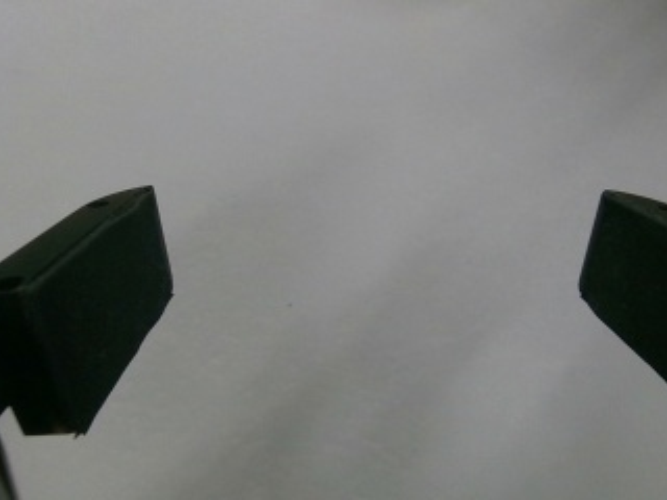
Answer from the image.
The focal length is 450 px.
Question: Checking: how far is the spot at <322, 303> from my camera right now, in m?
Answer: 0.172

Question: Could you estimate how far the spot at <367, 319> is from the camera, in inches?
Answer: 6.6

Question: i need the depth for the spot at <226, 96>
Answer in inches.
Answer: 8.9

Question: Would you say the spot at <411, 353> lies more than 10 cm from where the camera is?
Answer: Yes

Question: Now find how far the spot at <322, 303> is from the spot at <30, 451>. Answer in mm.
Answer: 108

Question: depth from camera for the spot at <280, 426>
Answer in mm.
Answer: 151

